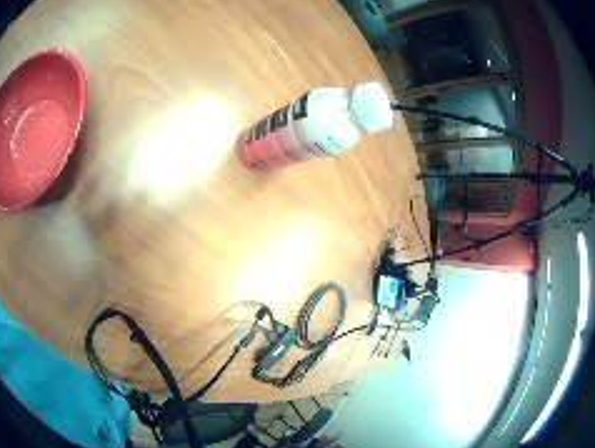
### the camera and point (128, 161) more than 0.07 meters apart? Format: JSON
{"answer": true}

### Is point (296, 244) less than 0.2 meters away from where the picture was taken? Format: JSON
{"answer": false}

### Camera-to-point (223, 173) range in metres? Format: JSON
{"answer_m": 0.235}

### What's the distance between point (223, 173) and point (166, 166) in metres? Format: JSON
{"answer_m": 0.076}

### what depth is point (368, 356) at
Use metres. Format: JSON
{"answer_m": 0.748}

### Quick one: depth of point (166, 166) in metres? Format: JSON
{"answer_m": 0.181}

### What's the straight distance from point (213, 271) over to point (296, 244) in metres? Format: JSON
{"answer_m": 0.157}

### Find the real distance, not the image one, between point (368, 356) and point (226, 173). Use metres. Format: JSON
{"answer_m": 0.957}

